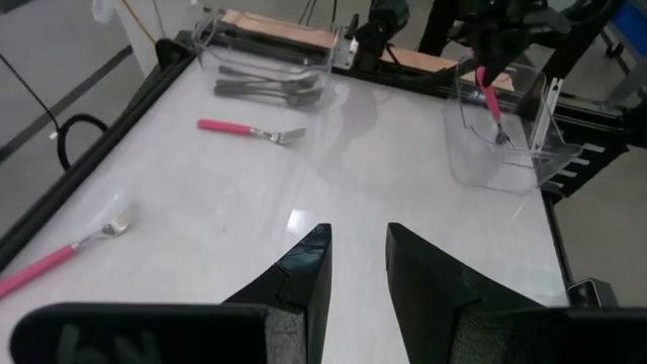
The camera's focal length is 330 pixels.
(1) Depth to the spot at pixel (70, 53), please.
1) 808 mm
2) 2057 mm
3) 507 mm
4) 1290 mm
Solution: 2) 2057 mm
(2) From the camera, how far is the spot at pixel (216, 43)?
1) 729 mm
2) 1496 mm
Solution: 1) 729 mm
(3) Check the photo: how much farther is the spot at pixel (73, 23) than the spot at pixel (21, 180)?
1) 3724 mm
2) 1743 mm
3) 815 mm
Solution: 3) 815 mm
